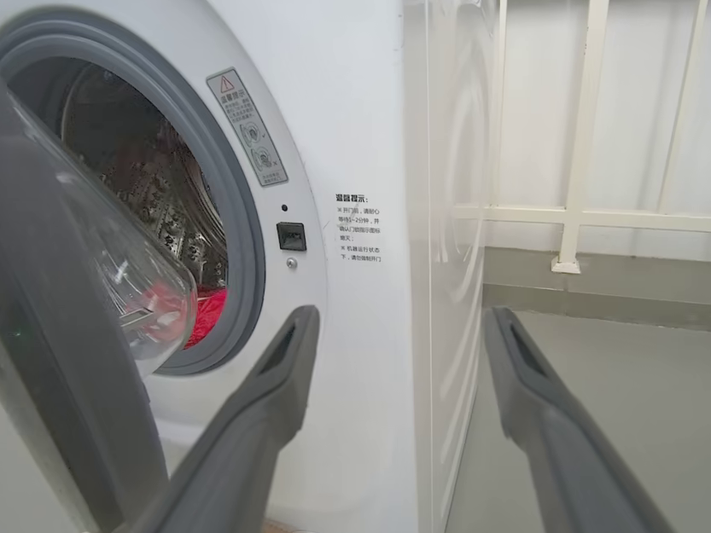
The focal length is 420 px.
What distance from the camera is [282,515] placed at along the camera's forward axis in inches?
18.11

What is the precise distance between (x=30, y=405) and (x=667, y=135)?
1372mm

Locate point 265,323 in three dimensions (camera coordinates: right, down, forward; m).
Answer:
(-0.080, 0.052, 0.379)

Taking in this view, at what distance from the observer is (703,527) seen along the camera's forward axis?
0.521m

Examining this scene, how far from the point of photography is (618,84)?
107.0 cm

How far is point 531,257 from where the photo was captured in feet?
4.179

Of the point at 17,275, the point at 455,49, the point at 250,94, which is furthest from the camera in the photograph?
the point at 455,49

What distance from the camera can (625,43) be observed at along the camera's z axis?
1.036 m

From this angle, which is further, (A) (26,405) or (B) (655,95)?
(B) (655,95)

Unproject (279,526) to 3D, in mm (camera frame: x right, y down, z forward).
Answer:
(-86, 294, 462)

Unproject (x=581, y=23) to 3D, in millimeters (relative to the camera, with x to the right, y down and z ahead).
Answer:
(575, -621, 1032)

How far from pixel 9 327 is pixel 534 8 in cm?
129.2

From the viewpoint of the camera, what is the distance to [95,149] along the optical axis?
0.627 meters

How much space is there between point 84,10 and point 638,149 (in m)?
1.255

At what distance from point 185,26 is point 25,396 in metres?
0.250

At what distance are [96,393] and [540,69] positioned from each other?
1.253 metres

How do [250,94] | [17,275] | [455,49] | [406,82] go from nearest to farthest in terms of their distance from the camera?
[17,275]
[406,82]
[250,94]
[455,49]

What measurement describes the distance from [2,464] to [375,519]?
0.778m

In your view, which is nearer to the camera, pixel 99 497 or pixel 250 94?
pixel 99 497

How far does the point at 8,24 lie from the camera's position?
0.358 meters

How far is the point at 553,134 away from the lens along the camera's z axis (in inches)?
44.89

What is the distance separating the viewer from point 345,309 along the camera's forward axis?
1.026 feet

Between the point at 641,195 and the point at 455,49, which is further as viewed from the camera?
the point at 641,195
